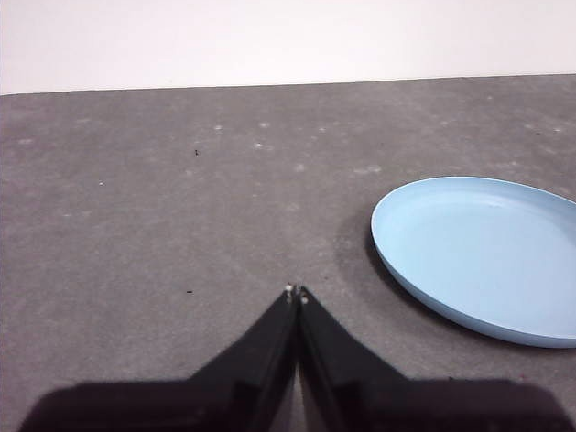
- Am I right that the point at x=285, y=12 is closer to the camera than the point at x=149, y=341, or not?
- No
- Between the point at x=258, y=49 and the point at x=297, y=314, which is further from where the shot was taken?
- The point at x=258, y=49
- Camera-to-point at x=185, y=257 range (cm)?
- About 33.6 centimeters
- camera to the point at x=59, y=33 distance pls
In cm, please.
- About 66.1 centimeters
